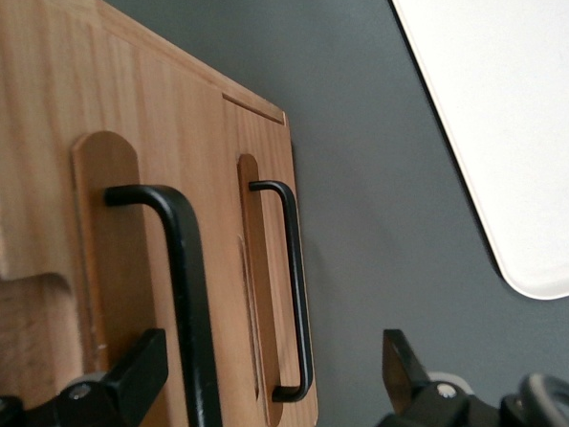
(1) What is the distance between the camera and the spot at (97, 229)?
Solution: 13.8 cm
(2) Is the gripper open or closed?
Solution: It is open
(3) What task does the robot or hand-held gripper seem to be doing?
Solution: Possibly opening or closing a wooden drawer
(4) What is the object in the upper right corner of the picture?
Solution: It is a flat white tray-like object with a rounded corner.
